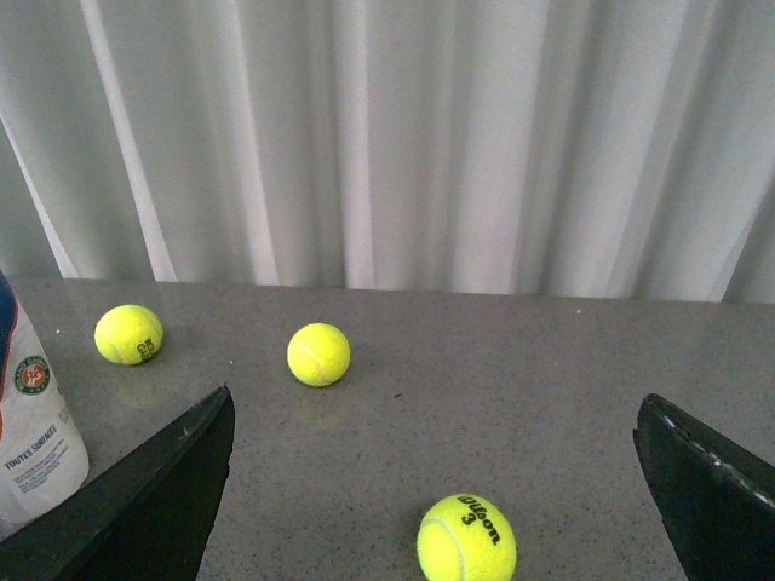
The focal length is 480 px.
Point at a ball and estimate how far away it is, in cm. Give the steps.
Pixel: (466, 544)
Opposite edges: (418, 537), (514, 537)
Apparent size = 514 - 418 = 96 px
Real size ≈ 6.4 cm
Depth = focal length × real size / apparent size = 480 × 6.4 / 96 = 32.0 cm
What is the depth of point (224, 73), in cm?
56.7
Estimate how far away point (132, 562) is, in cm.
6.8
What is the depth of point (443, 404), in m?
0.500
